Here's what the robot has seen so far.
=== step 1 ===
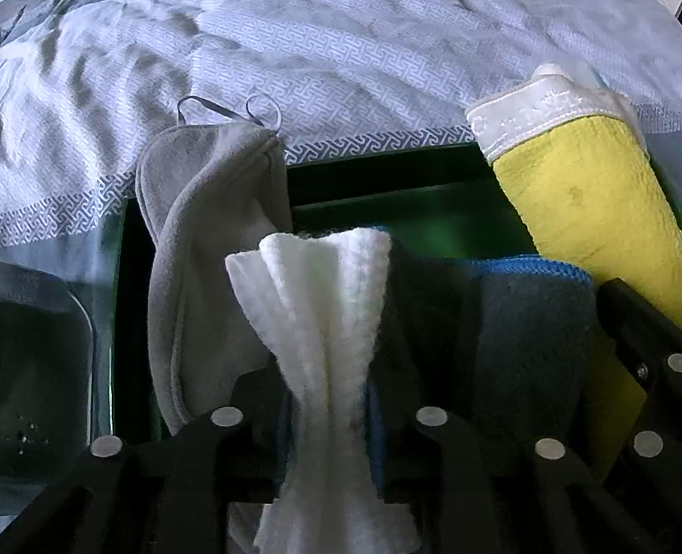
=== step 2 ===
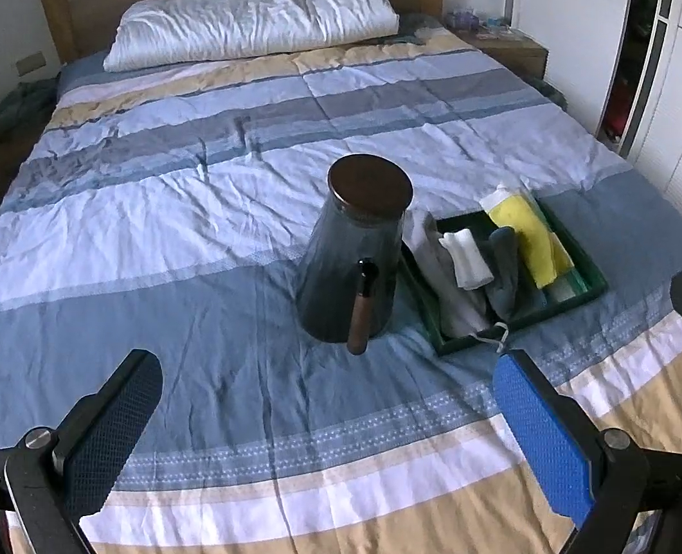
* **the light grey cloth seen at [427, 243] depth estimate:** 573 mm
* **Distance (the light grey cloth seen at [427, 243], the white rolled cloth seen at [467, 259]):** 64 mm
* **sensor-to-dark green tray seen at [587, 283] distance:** 565 mm
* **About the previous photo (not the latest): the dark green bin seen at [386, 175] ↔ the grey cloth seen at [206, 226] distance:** 98 mm
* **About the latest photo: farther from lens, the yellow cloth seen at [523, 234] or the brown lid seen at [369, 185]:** the yellow cloth
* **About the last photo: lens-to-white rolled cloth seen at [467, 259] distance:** 550 mm
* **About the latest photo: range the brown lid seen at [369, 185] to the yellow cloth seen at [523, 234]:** 313 mm
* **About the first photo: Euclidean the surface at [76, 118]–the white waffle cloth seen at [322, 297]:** 260 mm
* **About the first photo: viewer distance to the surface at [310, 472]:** 97 mm
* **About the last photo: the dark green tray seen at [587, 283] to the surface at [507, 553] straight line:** 432 mm
